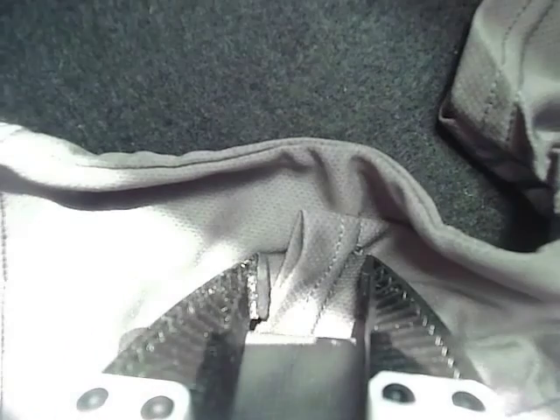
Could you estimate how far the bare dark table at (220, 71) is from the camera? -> Around 14.0 cm.
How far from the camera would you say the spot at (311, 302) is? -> Around 13.7 cm.
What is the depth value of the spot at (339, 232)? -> Around 13.9 cm.
